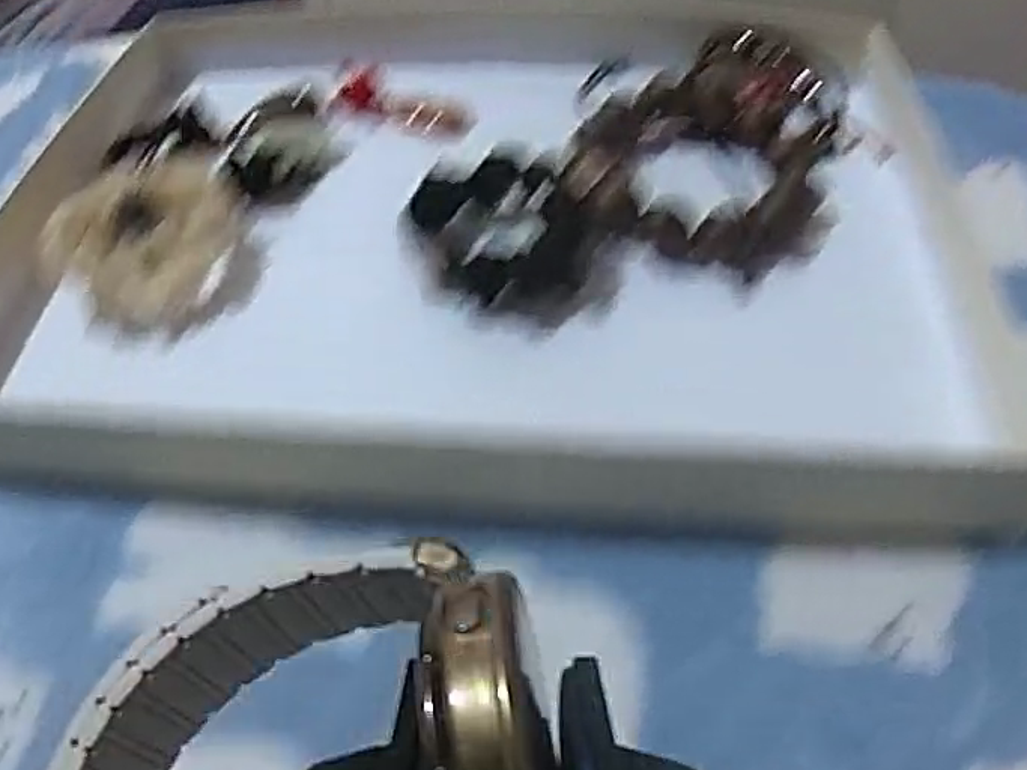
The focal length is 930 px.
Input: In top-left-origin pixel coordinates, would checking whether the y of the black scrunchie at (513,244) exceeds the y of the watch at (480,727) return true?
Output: No.
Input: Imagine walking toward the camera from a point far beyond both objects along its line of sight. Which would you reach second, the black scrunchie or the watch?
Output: The watch.
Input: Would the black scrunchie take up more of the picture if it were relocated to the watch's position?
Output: Yes.
